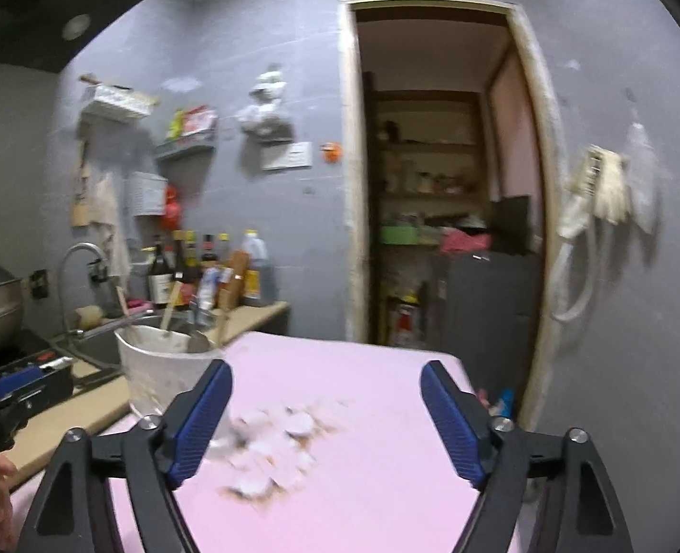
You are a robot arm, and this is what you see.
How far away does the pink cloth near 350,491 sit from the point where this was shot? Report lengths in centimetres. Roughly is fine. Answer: Around 23cm
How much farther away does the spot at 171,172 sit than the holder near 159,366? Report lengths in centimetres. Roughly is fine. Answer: Around 78cm
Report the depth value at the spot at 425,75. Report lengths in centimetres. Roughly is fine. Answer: Around 181cm
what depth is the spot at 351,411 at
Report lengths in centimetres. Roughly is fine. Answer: Around 38cm
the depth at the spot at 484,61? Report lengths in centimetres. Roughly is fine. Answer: Around 149cm
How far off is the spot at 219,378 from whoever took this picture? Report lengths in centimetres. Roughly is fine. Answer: Around 9cm
